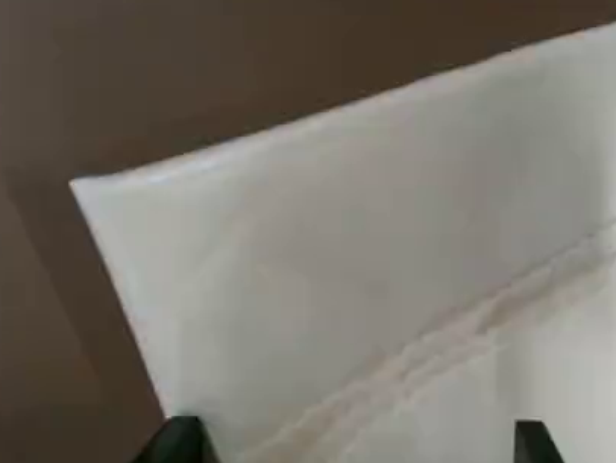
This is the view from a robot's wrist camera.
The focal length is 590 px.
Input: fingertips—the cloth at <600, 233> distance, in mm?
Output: 98 millimeters.
